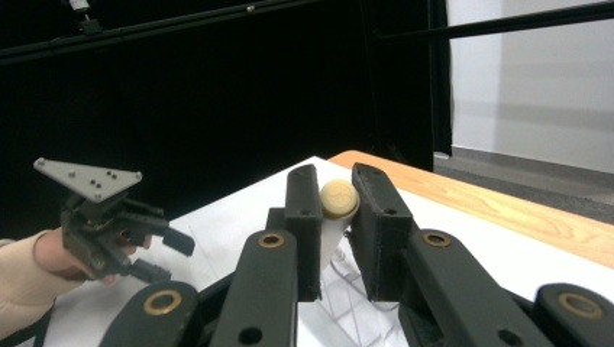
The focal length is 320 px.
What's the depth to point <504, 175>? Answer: Point <504, 175> sits 164.3 cm from the camera.
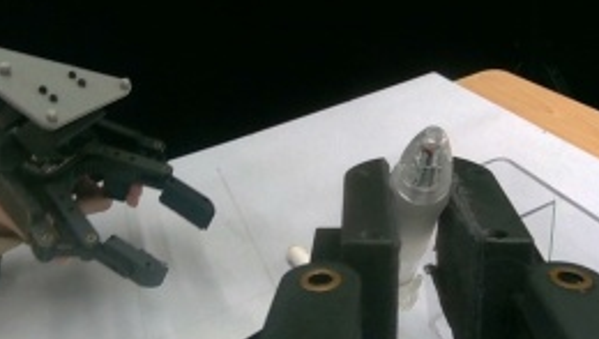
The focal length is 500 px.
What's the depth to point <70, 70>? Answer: Point <70, 70> sits 31.8 cm from the camera.
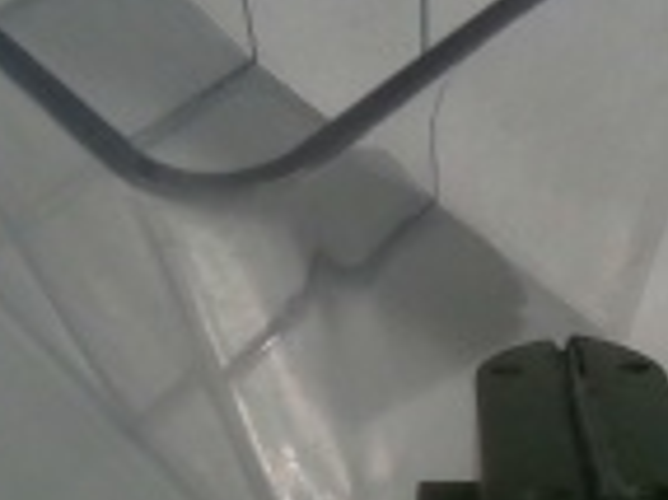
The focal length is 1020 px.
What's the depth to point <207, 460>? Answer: Point <207, 460> sits 13.2 cm from the camera.
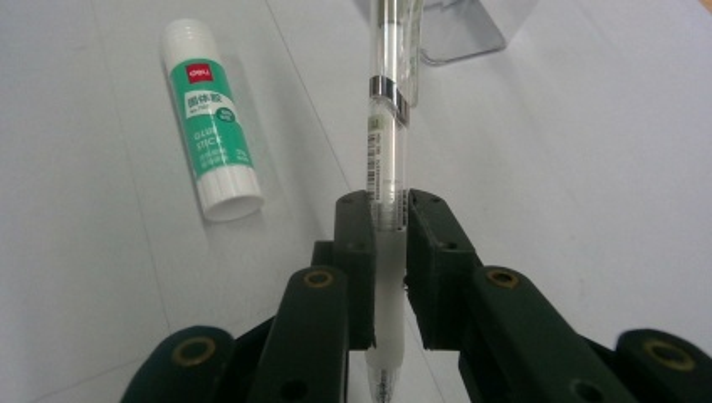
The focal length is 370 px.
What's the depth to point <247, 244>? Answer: Point <247, 244> sits 16.2 cm from the camera.
